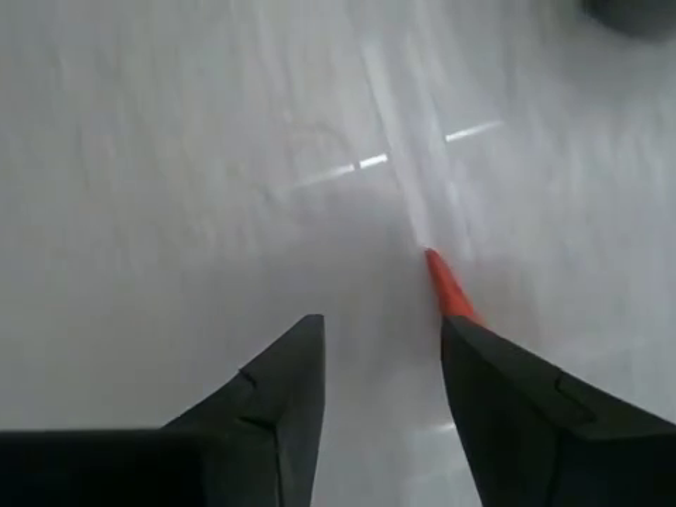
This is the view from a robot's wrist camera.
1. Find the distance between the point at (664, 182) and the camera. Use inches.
I'd estimate 6 in.
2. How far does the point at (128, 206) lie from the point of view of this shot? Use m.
Approximately 0.15 m.
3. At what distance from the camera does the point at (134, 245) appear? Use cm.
It's 15 cm away.
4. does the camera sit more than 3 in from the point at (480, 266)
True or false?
True.
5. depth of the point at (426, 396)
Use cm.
Depth: 15 cm.
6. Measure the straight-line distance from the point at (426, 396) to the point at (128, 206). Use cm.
Around 12 cm, point to point.
